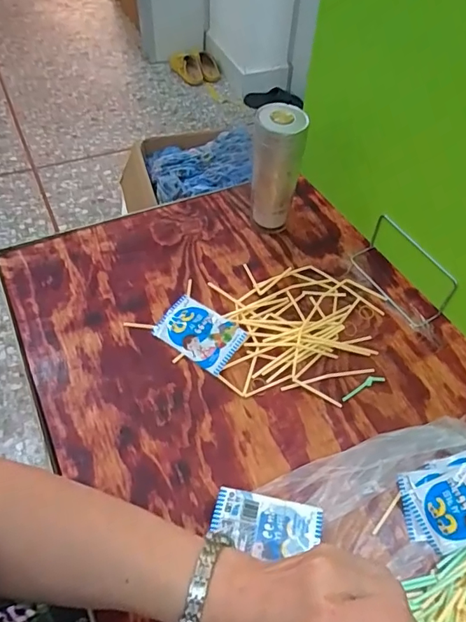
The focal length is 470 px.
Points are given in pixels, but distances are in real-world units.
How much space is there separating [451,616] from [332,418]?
0.212 metres

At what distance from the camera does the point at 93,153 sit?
1.764 meters

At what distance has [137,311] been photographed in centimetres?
63.9

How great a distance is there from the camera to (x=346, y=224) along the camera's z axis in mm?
742

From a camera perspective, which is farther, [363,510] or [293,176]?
[293,176]

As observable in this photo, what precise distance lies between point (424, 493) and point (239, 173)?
30.63 inches

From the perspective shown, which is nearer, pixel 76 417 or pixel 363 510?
pixel 363 510

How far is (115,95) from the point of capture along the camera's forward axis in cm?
192.4

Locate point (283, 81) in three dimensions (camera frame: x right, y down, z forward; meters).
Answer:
(0.220, -0.993, 1.974)

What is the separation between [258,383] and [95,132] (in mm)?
1556

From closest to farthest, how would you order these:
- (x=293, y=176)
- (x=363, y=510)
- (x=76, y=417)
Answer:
1. (x=363, y=510)
2. (x=76, y=417)
3. (x=293, y=176)

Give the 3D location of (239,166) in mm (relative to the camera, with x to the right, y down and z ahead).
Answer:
(17, -331, 1064)

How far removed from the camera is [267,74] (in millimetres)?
1898

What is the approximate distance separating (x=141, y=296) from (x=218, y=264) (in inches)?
4.61

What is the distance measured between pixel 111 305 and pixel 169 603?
401 millimetres

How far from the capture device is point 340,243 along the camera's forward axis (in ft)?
2.348

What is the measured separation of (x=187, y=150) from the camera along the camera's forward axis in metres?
1.120

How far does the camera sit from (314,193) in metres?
0.778

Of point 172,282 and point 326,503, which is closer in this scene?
point 326,503

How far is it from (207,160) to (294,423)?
0.729 metres

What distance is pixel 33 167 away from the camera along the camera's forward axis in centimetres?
170.3

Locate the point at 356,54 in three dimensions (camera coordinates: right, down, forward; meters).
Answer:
(0.162, -0.339, 0.590)

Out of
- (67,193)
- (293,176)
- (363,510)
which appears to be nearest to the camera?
(363,510)
